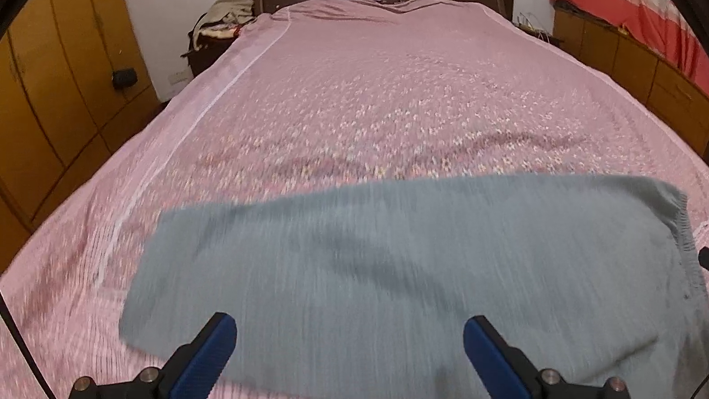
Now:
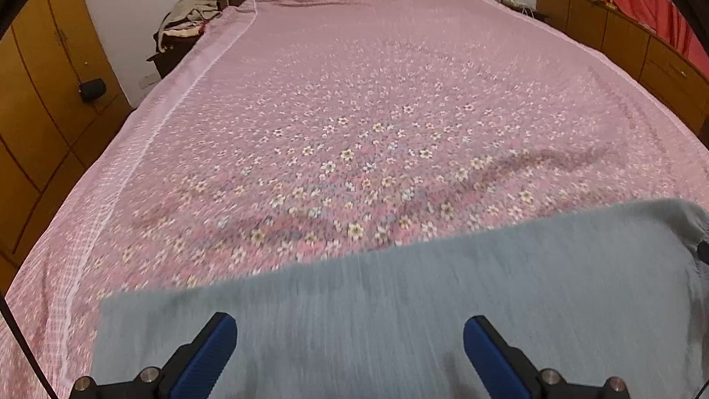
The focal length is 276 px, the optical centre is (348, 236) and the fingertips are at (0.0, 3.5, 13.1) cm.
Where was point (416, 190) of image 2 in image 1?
[424, 148]
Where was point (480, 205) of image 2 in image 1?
[471, 164]
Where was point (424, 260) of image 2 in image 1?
[429, 189]
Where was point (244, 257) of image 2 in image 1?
[294, 185]
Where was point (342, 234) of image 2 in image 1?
[370, 173]
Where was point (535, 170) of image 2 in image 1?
[517, 145]
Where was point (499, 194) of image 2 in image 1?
[487, 157]
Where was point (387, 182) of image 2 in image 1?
[403, 144]
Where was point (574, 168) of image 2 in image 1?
[551, 149]
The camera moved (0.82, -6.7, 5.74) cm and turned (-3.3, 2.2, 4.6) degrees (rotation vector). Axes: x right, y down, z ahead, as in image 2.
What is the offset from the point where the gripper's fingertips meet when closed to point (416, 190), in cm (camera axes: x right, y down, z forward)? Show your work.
Match in image 1: (424, 148)
Lens distortion: too large to triangulate
Estimated depth ≈ 17.9 cm
Right of the camera = (x − centre x) × depth / focal length = (416 − 348) × 17.9 / 276 = 4.4 cm
Down from the camera = (y − centre y) × depth / focal length = (190 − 236) × 17.9 / 276 = -3.0 cm
From the fingertips = (right, down, depth) − fingertips = (4.4, -3.0, 17.9) − (0.0, 3.5, 13.1) = (4.4, -6.5, 4.8) cm
Between the fingers? no
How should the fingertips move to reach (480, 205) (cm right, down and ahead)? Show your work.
Match in image 1: (471, 164)
Lens distortion: too large to triangulate
Estimated depth ≈ 16.4 cm
Right of the camera ≈ 8.6 cm
Down from the camera ≈ -2.0 cm
From the fingertips = (right, down, depth) − fingertips = (8.6, -2.0, 16.4) − (0.0, 3.5, 13.1) = (8.6, -5.5, 3.3) cm
Between the fingers? no
